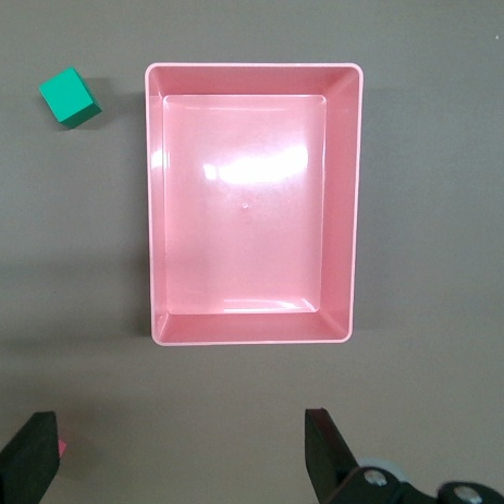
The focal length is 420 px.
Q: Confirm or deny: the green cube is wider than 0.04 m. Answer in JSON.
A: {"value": true}
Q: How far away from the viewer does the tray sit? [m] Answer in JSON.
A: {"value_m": 0.484}
